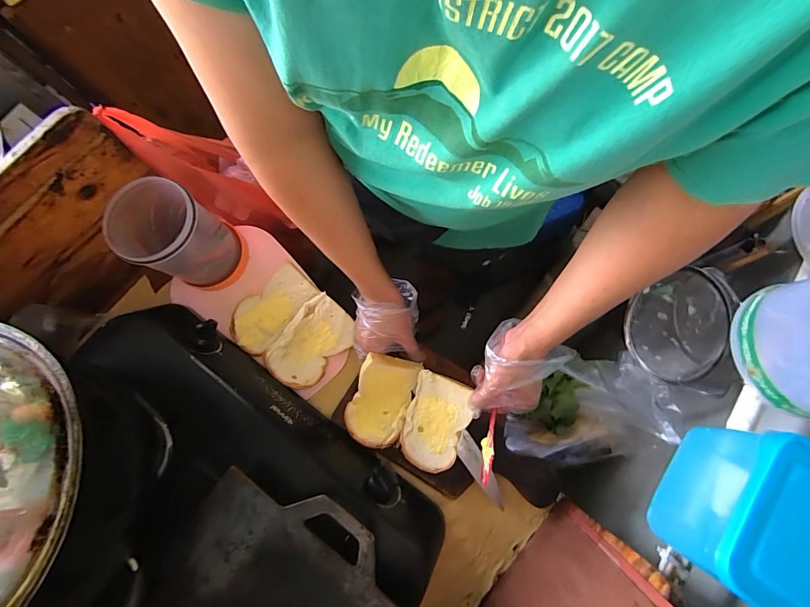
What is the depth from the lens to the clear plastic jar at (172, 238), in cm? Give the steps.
Opposite edges: (106, 206), (241, 253)
True span across the line of sight ≈ 22.6 cm
Span in the image = √((241 - 106)² + (253 - 206)²) = 143 px
Focal length ≈ 380 px
Distance = focal length · true span / span in the image = 380 · 22.6 / 143 = 60.1 cm
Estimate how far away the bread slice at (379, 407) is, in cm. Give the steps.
Opposite edges: (396, 357), (365, 446)
True span across the line of sight ≈ 14.0 cm
Span in the image = √((396 - 365)² + (446 - 357)²) = 94 px
Distance = focal length · true span / span in the image = 380 · 14.0 / 94 = 56.6 cm
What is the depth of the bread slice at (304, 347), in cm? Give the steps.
Opposite edges: (343, 309), (276, 378)
True span across the line of sight ≈ 15.9 cm
Span in the image = √((343 - 276)² + (378 - 309)²) = 96 px
Distance = focal length · true span / span in the image = 380 · 15.9 / 96 = 62.9 cm
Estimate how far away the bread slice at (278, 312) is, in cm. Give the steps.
Opposite edges: (303, 273), (237, 344)
True span across the line of sight ≈ 16.5 cm
Span in the image = √((303 - 237)² + (344 - 273)²) = 97 px
Distance = focal length · true span / span in the image = 380 · 16.5 / 97 = 64.6 cm
